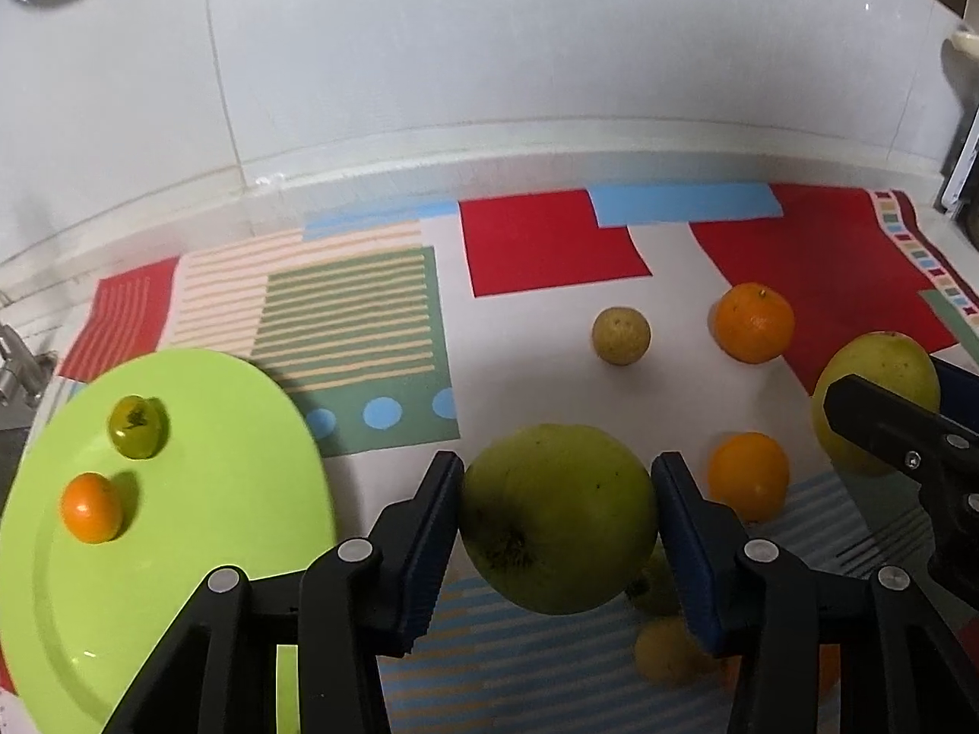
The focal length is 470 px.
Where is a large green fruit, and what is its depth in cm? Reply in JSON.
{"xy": [559, 515], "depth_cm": 9.3}
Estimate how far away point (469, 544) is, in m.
0.104
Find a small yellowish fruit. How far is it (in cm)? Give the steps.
Pixel: (622, 336)
Opposite edges: (590, 336), (651, 336)
Apparent size = 651 − 590 = 61 px
Physical size ≈ 2.8 cm
Distance from the camera = focal length × physical size ÷ apparent size = 470 × 2.8 ÷ 61 = 21.6 cm
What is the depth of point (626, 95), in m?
0.292
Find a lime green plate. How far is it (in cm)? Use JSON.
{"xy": [183, 557], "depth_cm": 12.8}
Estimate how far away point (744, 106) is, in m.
0.317
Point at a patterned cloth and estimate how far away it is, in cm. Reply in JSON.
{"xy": [533, 352], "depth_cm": 22.7}
